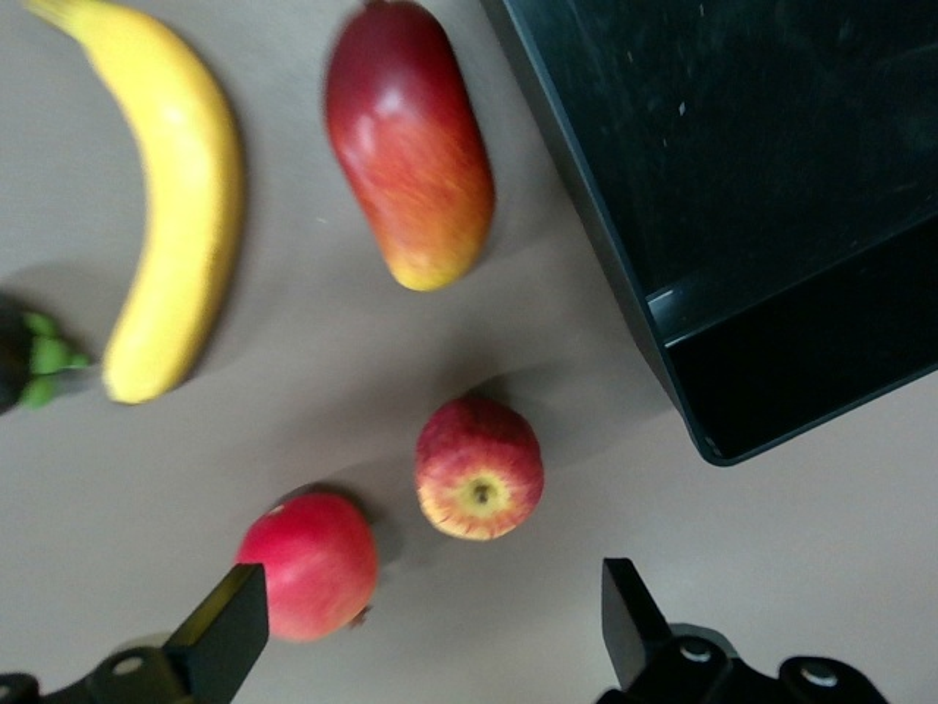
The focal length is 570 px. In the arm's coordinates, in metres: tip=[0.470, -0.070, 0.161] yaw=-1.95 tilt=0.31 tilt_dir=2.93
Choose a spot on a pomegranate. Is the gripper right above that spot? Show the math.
Pomegranate: at (311, 565)
Where the gripper would land: (438, 352)
Error right in the image ~ -0.070 m
Error up in the image ~ -0.094 m
Image right, in the arm's axes = (cos(yaw), sin(yaw)) = (cos(-1.95), sin(-1.95)) = (-0.370, -0.929)
Image up, in the arm's axes = (-sin(yaw), cos(yaw)) = (0.929, -0.370)
Move = error right * image right + error up * image up = -0.070 * (-0.370, -0.929) + (-0.094) * (0.929, -0.370) = (-0.061, 0.100) m
New position = tip + move = (0.470, -0.070) + (-0.061, 0.100) = (0.409, 0.030) m
Distance to move = sqrt((-0.061)**2 + 0.100**2) = 0.117 m
Lined up (within 0.02 m)? 0.117 >= 0.02, so no
